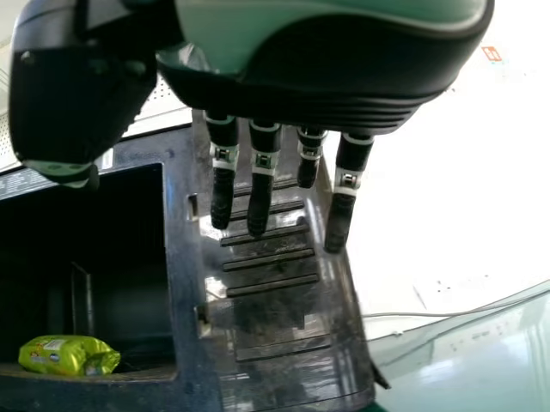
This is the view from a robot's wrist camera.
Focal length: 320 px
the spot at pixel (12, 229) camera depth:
32.6 cm
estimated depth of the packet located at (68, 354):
25.2 cm
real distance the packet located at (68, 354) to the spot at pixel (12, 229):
20.2 cm
